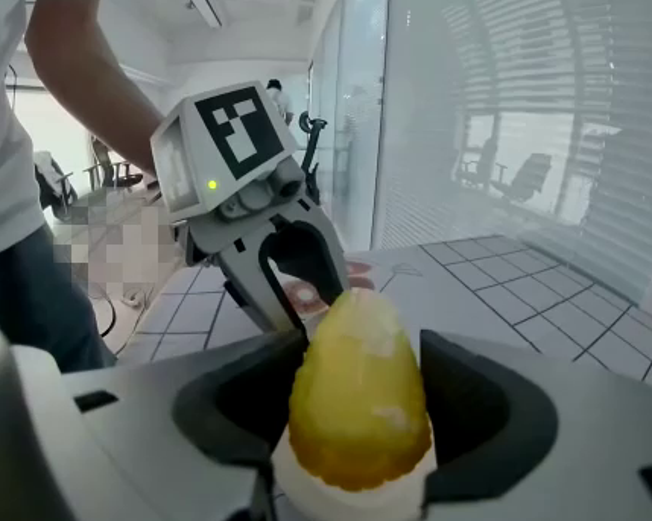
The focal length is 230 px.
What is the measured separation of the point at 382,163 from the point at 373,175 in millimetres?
125

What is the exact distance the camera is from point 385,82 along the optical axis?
80.8 cm

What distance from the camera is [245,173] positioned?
13.0cm

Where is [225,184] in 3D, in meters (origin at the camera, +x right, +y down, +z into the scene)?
(-0.057, -0.041, 0.121)

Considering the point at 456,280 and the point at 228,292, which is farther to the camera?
the point at 456,280

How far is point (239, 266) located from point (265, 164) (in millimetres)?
69

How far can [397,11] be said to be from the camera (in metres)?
0.569

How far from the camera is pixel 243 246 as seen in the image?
157 mm

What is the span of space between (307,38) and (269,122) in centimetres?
454.9

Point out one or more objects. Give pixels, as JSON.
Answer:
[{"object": "cob", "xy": [359, 392]}]

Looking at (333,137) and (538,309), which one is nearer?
(538,309)

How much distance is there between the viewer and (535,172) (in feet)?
0.988

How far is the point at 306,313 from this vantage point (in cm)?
24.5

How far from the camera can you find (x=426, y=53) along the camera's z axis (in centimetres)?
50.6

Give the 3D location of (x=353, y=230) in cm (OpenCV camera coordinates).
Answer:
(19.7, -21.9, 164.0)

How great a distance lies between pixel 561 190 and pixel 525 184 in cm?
8.1

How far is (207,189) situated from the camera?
0.113 meters

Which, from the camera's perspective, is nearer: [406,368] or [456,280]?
[406,368]
